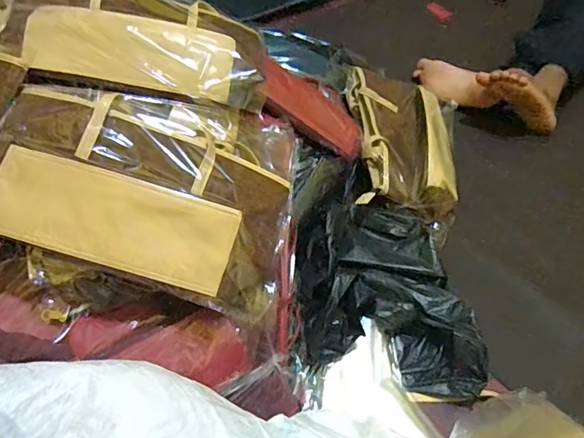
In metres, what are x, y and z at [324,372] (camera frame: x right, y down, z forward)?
(0.048, 0.228, 0.723)

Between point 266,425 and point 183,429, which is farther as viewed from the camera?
point 266,425

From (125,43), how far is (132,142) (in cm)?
18.2

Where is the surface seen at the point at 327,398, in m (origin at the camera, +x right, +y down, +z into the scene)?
(0.051, 0.257, 0.699)

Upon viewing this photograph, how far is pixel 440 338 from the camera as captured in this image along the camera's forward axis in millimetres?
766

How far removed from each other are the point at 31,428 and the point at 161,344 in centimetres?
19.7

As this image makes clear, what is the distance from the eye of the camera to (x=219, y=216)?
0.580 m

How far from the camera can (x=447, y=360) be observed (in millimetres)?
743

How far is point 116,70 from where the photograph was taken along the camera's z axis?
2.301ft

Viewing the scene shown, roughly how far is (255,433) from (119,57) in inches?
21.37

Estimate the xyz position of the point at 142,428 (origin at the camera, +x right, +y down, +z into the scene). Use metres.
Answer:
(-0.138, 0.193, 0.440)

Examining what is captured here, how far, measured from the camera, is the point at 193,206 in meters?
0.579

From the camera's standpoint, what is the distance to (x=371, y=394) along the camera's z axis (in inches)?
27.95

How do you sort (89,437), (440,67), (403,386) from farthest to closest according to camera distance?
(440,67), (403,386), (89,437)

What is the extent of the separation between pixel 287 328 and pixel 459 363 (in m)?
0.262

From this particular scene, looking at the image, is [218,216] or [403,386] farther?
[403,386]

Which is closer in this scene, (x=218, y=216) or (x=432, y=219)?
(x=218, y=216)

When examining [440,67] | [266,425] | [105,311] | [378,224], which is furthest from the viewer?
[440,67]

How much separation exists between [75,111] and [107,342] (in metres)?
0.294

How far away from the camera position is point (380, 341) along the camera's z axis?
0.759 meters

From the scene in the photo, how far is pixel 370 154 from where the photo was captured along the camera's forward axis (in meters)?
0.915

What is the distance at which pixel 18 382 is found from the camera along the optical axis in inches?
17.57

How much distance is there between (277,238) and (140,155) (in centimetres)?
20.5
